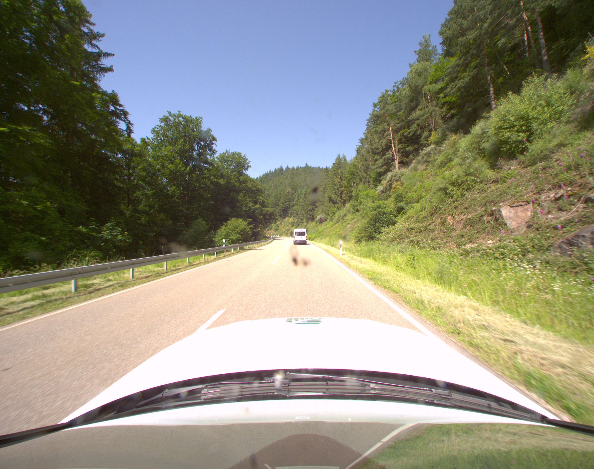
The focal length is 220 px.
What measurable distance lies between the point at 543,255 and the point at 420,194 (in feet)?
44.4

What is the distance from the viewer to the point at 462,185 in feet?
47.4

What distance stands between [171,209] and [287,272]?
4191cm

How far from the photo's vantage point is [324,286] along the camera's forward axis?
6350mm

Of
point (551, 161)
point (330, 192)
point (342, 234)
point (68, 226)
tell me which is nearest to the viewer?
point (551, 161)

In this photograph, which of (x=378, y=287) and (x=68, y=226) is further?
(x=68, y=226)

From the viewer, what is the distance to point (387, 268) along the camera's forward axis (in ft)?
32.8

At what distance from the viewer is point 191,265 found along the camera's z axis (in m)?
11.9

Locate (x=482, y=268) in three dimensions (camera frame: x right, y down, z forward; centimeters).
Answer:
(597, 115, 730)

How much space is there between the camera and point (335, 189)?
6622cm

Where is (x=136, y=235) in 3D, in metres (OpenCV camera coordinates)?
(-26.30, 0.28, 35.52)

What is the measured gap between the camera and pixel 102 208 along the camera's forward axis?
2227 cm

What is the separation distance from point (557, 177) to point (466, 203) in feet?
14.3

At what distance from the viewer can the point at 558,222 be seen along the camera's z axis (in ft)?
24.6

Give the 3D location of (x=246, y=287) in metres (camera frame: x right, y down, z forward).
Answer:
(-1.61, 1.57, 6.53)

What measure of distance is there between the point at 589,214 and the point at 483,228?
414cm

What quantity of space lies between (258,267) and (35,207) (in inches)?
448

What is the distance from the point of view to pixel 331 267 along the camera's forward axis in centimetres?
1040

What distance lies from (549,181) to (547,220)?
9.38 feet

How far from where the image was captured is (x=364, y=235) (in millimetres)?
22239

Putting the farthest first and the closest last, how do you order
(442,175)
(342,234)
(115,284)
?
(342,234) > (442,175) > (115,284)

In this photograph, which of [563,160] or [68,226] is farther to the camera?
[68,226]

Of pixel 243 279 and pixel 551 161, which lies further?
pixel 551 161
